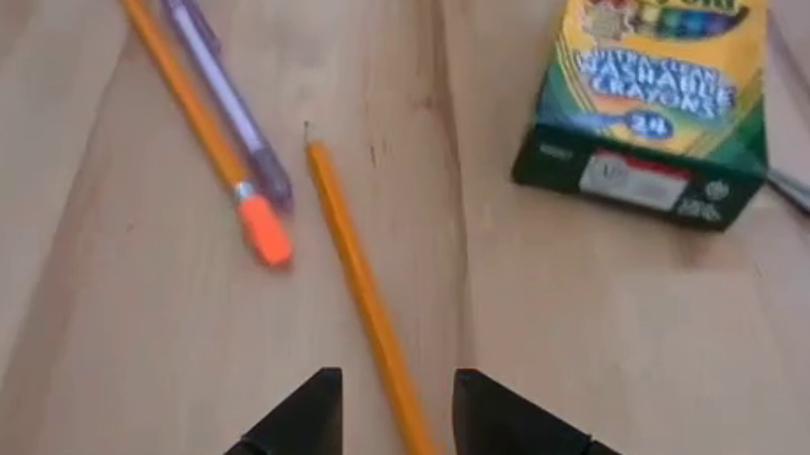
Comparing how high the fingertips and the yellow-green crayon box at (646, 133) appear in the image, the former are lower.
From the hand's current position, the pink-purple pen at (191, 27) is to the left.
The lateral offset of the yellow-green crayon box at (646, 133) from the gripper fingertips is 0.08 m to the right.
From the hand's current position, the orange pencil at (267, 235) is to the left.
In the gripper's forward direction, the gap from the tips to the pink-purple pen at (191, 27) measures 0.17 m.
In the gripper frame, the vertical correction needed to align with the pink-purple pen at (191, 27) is 0.08 m up.
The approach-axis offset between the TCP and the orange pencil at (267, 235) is 0.08 m.
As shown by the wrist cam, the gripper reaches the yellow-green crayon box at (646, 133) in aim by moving up.
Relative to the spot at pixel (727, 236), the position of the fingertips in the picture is lower.
